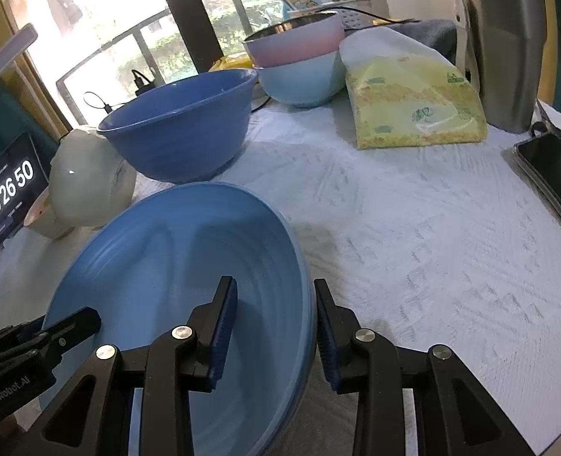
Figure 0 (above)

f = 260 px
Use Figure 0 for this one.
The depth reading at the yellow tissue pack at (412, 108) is 176 mm.
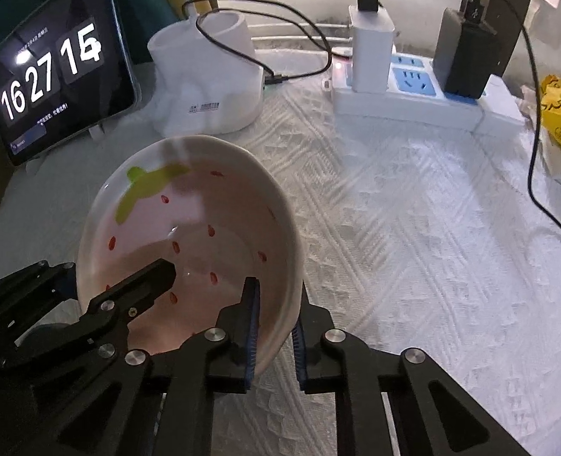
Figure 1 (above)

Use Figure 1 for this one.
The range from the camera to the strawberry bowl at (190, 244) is 154 mm.
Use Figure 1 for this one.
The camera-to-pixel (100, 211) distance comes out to 118 mm.
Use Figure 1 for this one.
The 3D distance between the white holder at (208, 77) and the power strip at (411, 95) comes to 165 mm.
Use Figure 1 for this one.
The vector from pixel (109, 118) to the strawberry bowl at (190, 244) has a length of 191 mm.
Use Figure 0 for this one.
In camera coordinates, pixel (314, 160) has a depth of 220 mm.
